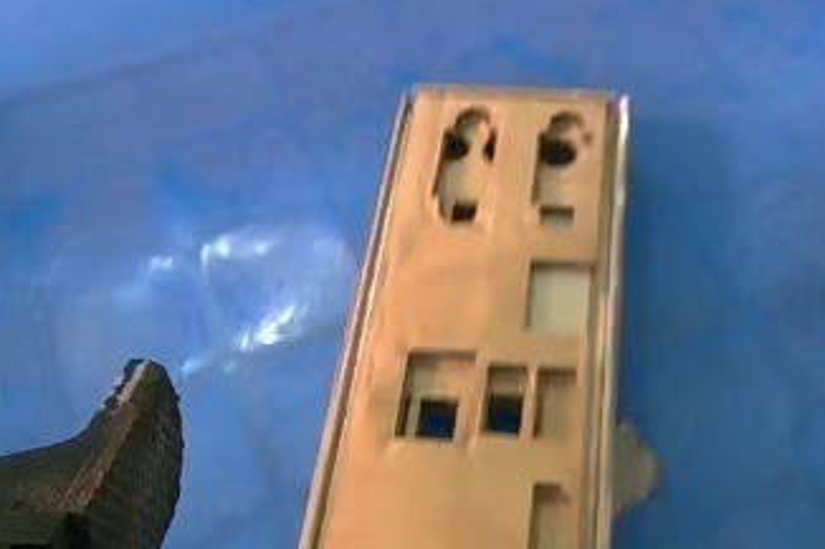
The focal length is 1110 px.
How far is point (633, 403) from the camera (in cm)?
21.7
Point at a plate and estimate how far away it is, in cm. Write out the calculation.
Location: (482, 476)
Endpoints: (318, 467), (614, 482)
Size in pixels = sqrt((614 - 318)^2 + (482 - 467)^2) = 296 px
Real size: about 5.3 cm
Depth = focal length * real size / size in pixels = 1110 * 5.3 / 296 = 19.9 cm
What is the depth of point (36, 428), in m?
0.222
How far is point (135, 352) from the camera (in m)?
0.234
